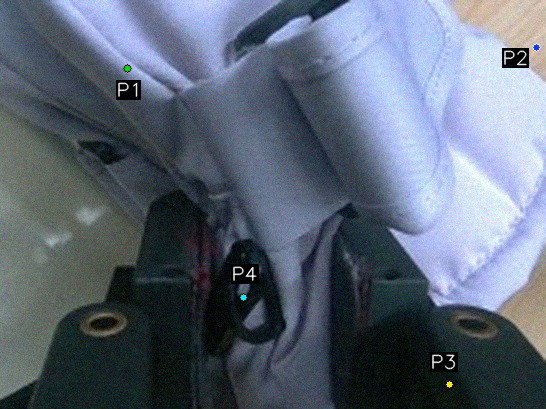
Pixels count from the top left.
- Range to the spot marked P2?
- Approximately 0.404 m
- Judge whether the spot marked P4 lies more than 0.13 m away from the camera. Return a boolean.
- False
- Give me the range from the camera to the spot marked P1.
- Approximately 0.079 m
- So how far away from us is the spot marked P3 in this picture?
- Approximately 0.066 m
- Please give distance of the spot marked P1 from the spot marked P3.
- Approximately 0.059 m
